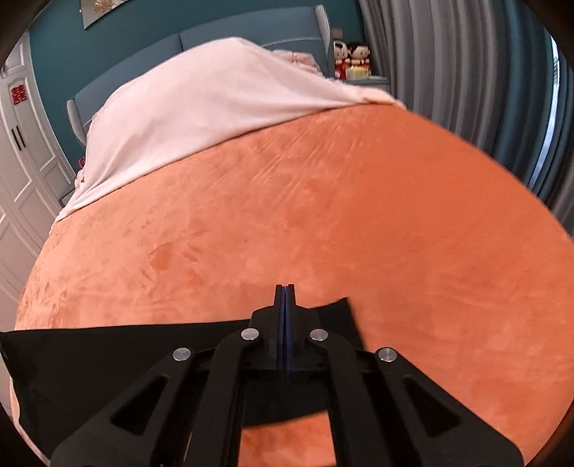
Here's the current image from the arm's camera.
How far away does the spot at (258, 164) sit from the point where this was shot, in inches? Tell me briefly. The camera is separated from the spot at (258, 164) by 20.7 in.
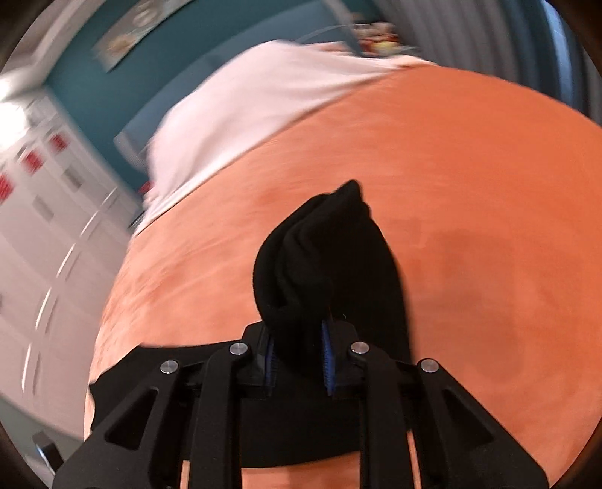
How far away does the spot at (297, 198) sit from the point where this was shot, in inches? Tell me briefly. The camera is separated from the spot at (297, 198) by 18.1 in.
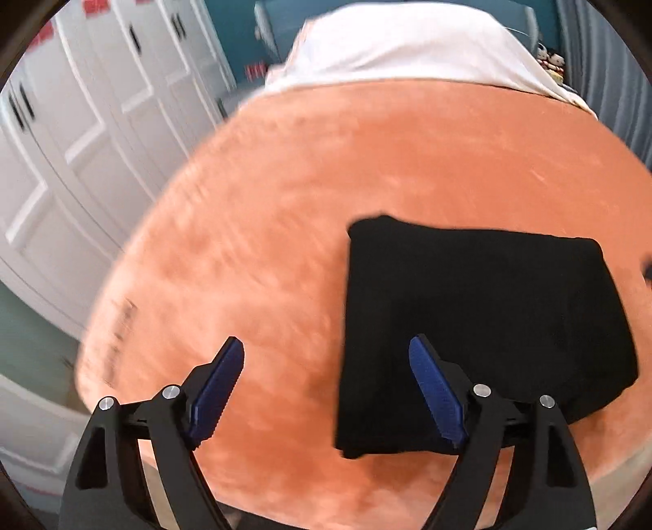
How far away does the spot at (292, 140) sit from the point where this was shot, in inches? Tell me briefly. The camera is separated from the spot at (292, 140) by 20.9 in.
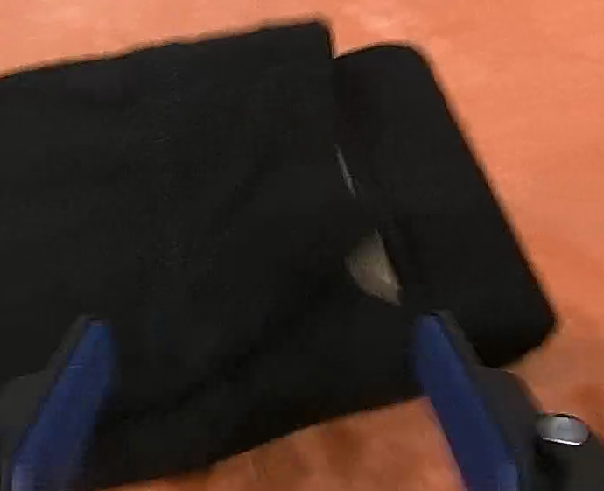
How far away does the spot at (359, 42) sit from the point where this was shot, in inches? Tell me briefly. The camera is separated from the spot at (359, 42) by 12.9 in.
